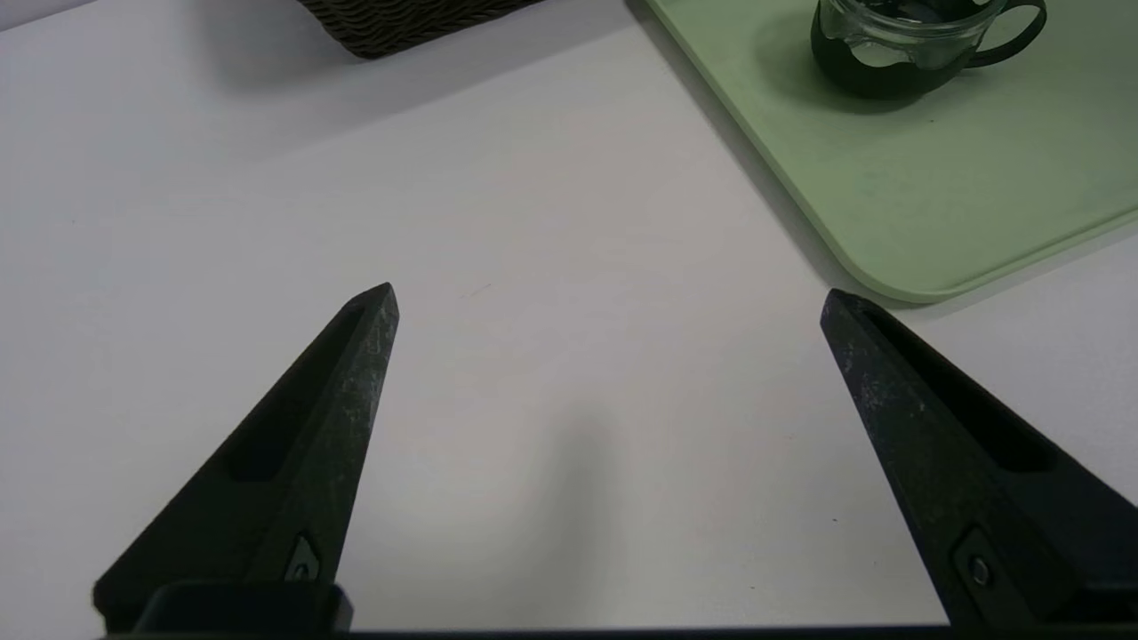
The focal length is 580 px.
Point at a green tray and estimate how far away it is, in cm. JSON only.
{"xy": [954, 185], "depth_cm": 25.8}
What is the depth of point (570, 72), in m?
0.318
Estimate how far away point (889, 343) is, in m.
0.099
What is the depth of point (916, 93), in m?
0.270
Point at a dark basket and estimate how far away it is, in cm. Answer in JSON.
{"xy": [377, 28], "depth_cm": 31.8}
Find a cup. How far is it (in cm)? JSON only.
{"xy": [894, 45], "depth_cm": 24.6}
